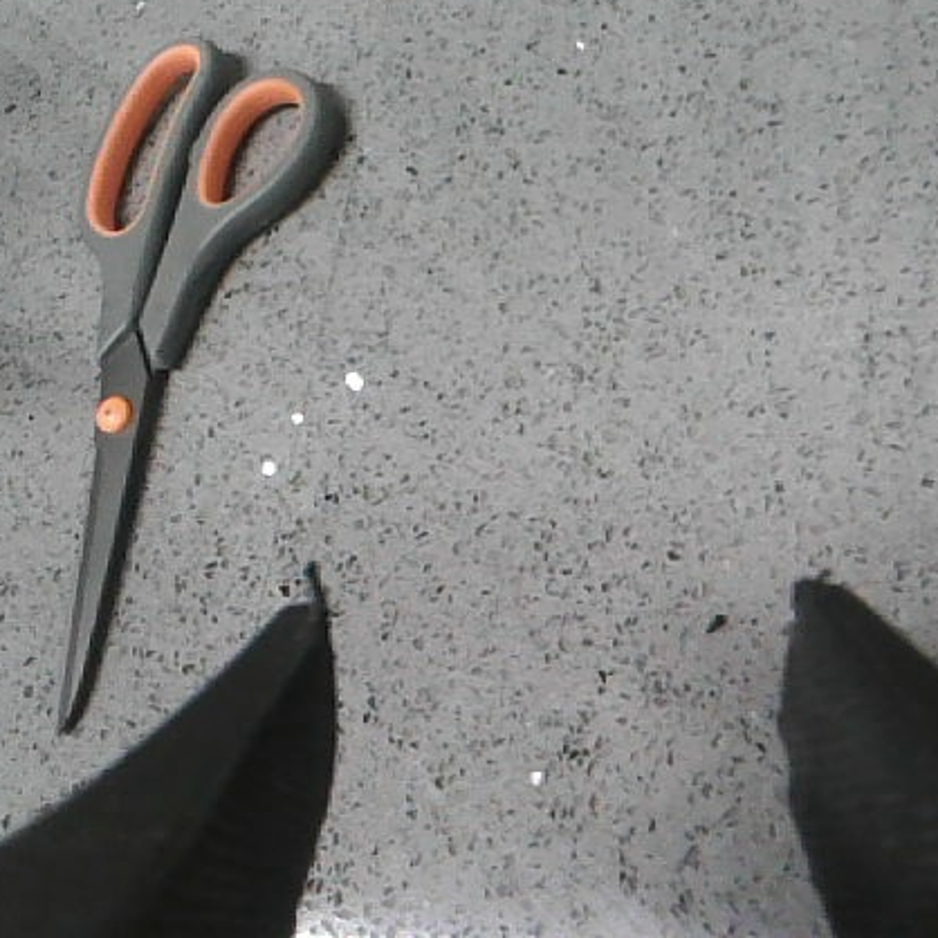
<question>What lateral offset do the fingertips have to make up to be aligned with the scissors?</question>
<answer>11.0 cm left</answer>
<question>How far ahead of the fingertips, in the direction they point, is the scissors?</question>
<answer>20.5 cm</answer>
